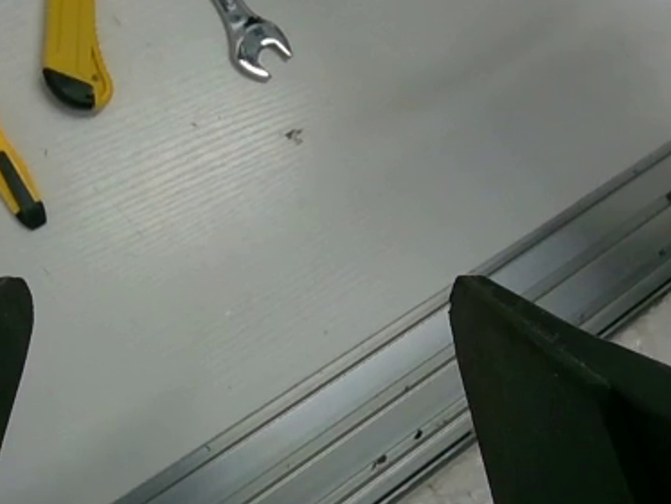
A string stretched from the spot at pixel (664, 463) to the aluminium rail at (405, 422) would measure 31.8 centimeters.
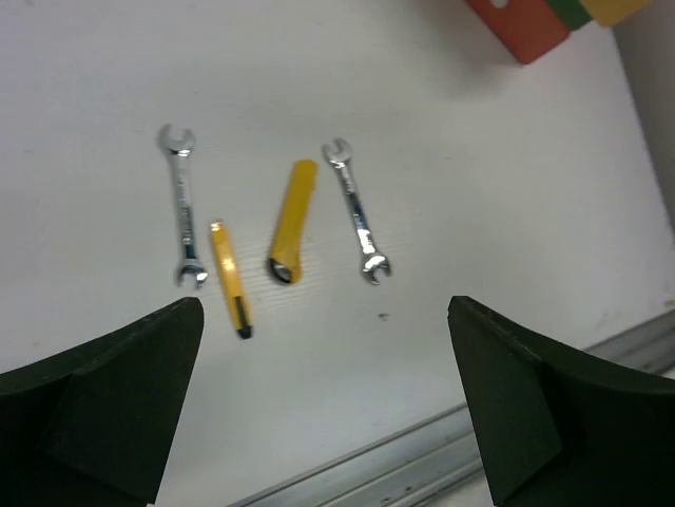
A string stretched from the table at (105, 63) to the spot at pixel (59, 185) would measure 11.6 centimeters.
